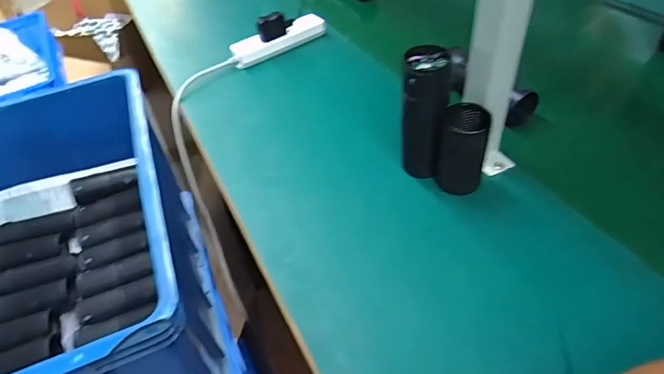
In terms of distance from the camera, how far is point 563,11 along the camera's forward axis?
134.9 centimetres

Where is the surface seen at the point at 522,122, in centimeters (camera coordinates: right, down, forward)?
(25.9, -8.8, 59.3)

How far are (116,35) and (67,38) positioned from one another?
252mm

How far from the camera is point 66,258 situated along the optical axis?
0.758 m

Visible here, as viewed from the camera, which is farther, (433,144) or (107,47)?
(107,47)

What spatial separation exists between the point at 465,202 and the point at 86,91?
28.26 inches

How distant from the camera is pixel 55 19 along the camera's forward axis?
2.244 meters

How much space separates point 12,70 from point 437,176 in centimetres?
157.5

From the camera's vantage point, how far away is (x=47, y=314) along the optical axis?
0.671 metres

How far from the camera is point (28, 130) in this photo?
32.83 inches

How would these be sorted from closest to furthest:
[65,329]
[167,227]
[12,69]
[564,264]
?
[564,264] → [167,227] → [65,329] → [12,69]

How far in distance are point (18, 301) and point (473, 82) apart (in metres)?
0.756

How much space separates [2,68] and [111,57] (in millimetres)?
539

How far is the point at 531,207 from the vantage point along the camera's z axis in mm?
491

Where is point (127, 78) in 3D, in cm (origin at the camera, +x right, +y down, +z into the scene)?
(-37.1, -19.7, 78.4)

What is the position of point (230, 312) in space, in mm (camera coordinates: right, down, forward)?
(-213, 262, 910)

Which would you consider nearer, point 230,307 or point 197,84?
point 197,84

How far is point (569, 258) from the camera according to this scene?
0.429 metres

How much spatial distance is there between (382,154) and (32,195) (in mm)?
726

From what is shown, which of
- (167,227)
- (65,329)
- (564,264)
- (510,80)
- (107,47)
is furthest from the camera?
(107,47)

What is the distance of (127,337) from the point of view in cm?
44.9

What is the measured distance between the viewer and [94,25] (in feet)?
6.688
